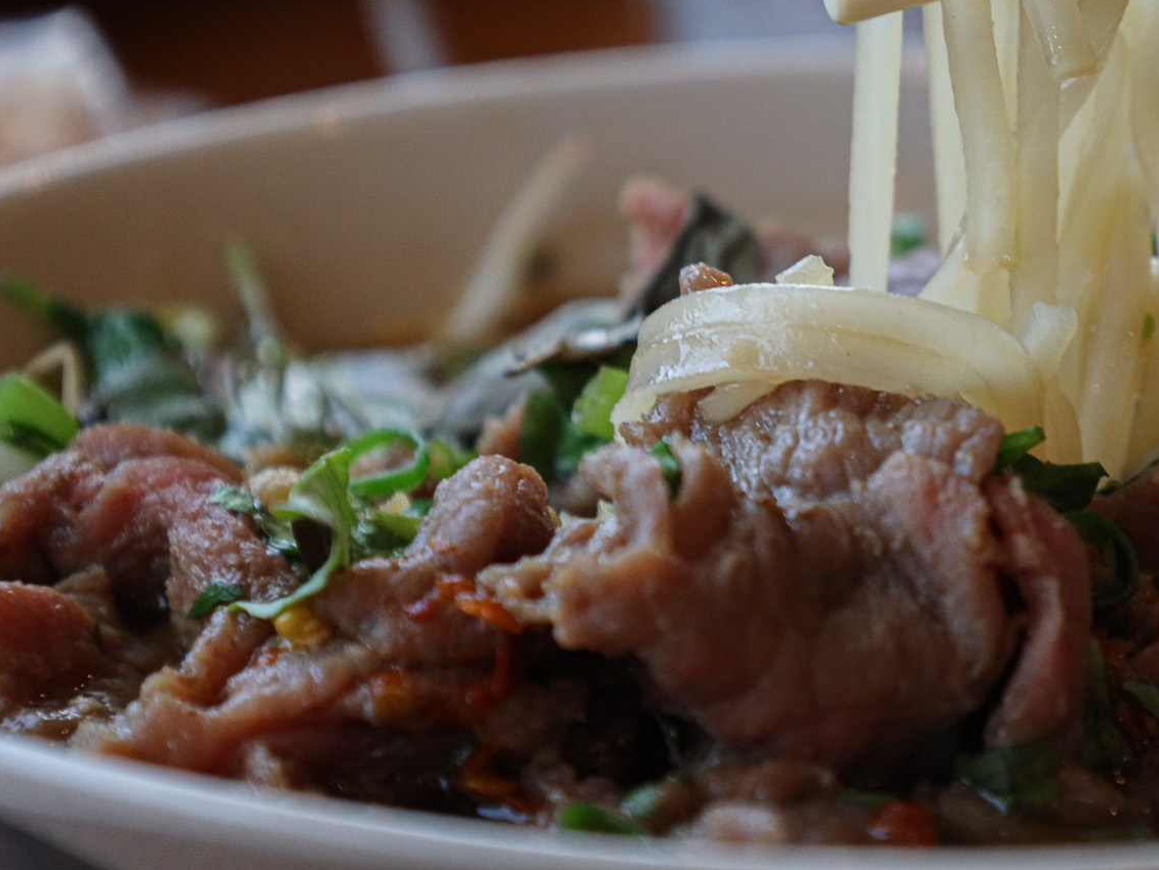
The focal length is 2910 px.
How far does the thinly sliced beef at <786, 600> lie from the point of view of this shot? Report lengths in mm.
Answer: About 227 mm
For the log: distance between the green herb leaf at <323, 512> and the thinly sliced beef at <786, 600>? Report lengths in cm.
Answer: About 4.6 cm
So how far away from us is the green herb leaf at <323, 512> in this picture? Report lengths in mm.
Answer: About 248 mm
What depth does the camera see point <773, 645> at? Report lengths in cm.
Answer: About 22.5 cm
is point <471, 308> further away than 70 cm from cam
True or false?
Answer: False
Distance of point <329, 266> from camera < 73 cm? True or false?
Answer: True
